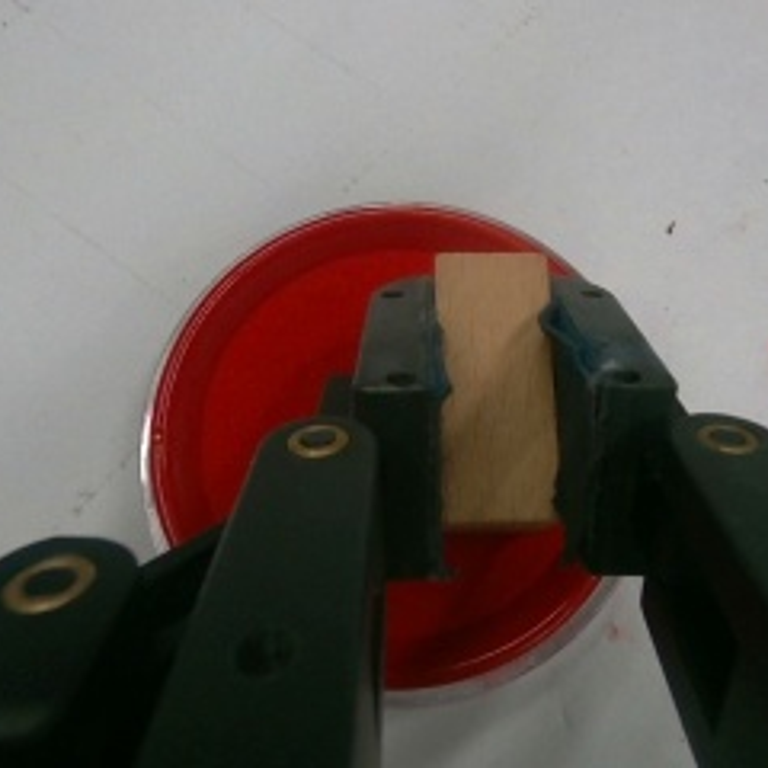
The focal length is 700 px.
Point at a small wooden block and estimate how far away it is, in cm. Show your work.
Position in the image: (500, 456)
Edge pixels: (492, 252), (501, 531)
Size in pixels = sqrt((501 - 492)^2 + (531 - 252)^2) = 279 px
True size ≈ 4.0 cm
Distance from the camera = focal length * true size / size in pixels = 700 * 4.0 / 279 = 10.0 cm
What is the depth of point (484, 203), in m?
0.13
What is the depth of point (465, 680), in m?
0.10
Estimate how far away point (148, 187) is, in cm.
13.2
